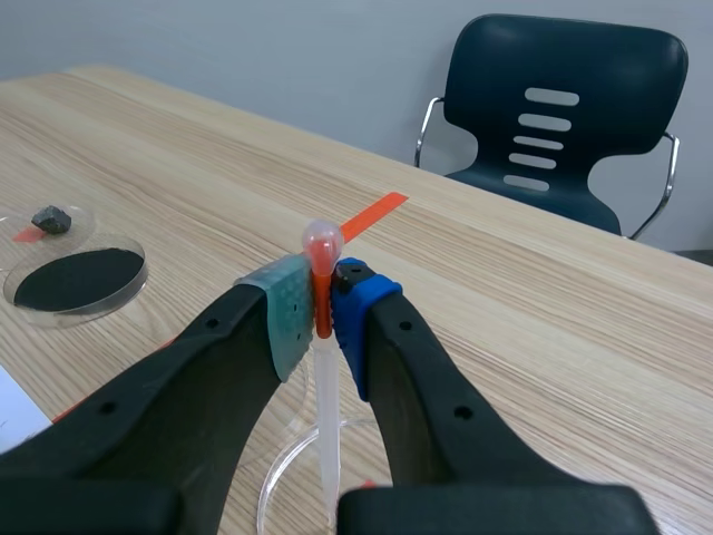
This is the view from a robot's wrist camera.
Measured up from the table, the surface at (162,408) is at 152 mm.
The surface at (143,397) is 154 mm above the table.
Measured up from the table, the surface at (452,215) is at 0 mm.
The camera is 211 mm above the table.
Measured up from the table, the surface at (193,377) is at 149 mm.
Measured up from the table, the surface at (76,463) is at 158 mm.
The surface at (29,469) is 158 mm above the table.
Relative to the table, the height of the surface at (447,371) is 152 mm.
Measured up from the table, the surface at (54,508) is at 165 mm.
